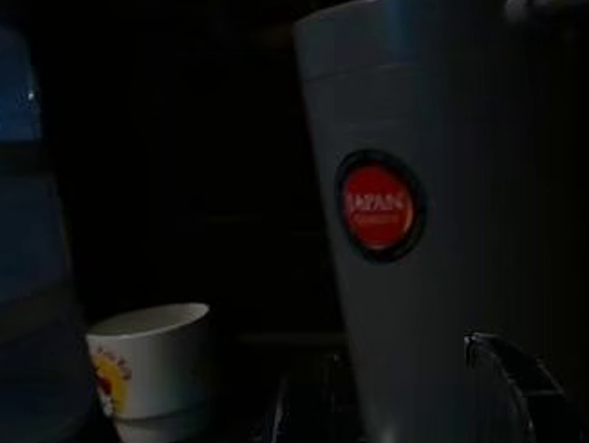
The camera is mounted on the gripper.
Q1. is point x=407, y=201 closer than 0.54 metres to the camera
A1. Yes.

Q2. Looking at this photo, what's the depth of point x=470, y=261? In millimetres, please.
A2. 292 millimetres.

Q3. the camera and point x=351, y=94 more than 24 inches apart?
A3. No.

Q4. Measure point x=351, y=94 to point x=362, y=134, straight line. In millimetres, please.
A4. 17 millimetres.

